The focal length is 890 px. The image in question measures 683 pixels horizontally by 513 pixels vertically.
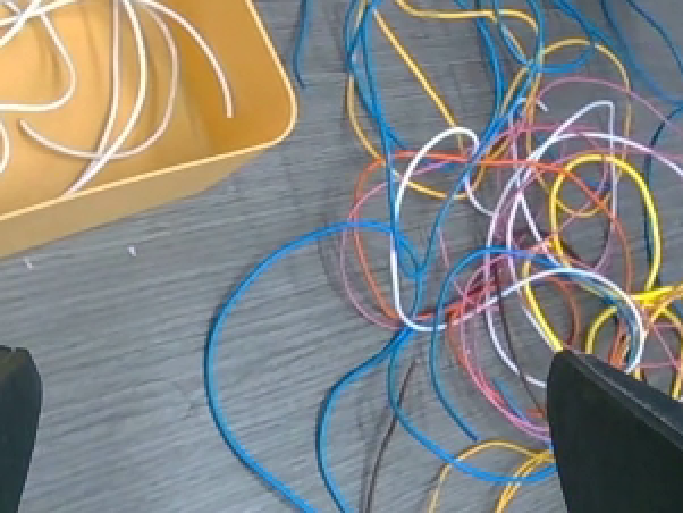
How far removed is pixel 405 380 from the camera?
0.34 metres

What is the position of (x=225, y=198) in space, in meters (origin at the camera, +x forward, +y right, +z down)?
(0.319, -0.042, -0.021)

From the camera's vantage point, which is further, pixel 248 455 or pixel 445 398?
pixel 445 398

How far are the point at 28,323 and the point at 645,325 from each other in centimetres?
26.0

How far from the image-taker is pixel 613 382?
0.12 m

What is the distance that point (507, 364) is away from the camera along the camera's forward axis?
0.37m

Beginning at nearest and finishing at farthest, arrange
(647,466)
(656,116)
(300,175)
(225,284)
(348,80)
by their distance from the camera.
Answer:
1. (647,466)
2. (225,284)
3. (300,175)
4. (348,80)
5. (656,116)

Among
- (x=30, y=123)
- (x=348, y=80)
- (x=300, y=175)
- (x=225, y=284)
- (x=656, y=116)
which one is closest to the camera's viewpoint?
(x=30, y=123)

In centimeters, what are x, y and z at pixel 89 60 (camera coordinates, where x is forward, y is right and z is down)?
(29.9, -8.5, -6.6)

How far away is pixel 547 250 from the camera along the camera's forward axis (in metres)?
0.39

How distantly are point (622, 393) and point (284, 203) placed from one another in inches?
8.78

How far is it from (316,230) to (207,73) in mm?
72

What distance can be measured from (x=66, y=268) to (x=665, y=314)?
0.28 meters

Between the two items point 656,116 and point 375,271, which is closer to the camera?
point 375,271

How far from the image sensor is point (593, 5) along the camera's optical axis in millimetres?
456

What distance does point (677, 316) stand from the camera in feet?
1.39

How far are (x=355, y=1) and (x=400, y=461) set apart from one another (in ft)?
0.61

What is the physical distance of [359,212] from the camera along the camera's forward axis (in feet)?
1.15

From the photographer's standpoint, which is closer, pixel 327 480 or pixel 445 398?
pixel 327 480

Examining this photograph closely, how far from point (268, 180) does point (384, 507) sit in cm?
12.7

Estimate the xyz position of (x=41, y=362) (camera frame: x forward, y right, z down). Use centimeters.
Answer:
(27.1, -9.3, 3.3)

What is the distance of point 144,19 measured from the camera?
310mm

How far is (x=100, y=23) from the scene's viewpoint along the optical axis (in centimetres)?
30.4
